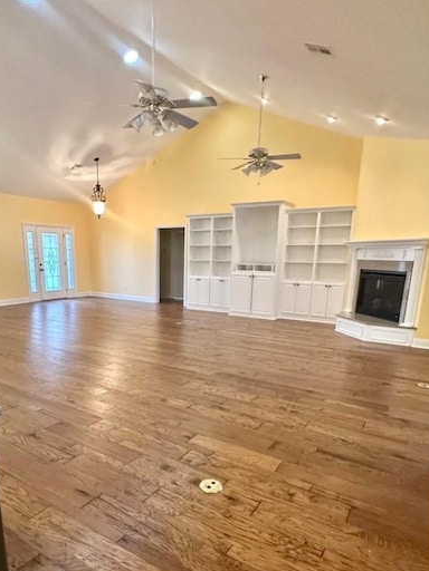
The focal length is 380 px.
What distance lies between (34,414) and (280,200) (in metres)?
6.58

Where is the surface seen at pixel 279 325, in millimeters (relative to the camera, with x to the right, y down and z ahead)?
(1251, 865, 7697)

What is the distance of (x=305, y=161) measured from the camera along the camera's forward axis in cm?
815

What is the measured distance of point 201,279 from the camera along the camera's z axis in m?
9.28

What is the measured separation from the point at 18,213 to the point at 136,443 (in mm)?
8704

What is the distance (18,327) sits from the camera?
6.50 metres

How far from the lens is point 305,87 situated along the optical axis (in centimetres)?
534

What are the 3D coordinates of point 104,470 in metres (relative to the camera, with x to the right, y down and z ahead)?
(-0.71, 1.19, 2.22)

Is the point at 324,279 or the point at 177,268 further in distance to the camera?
the point at 177,268

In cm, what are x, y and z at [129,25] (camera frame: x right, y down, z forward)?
(-109, -308, 515)

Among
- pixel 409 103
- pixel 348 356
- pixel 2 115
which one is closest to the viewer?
pixel 409 103

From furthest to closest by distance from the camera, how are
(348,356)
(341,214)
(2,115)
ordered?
1. (341,214)
2. (2,115)
3. (348,356)

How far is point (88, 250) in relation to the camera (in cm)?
1143

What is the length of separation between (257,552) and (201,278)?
7.79m

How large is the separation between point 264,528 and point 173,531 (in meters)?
0.47

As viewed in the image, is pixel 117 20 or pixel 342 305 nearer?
pixel 117 20

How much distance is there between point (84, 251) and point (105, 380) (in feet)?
26.7

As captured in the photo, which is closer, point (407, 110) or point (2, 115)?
point (407, 110)

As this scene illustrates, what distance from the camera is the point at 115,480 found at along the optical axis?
83.7 inches

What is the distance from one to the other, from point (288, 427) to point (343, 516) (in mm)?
1058

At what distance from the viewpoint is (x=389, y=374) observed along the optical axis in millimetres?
4667

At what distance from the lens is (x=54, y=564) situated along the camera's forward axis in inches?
57.4

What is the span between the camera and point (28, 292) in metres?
9.74
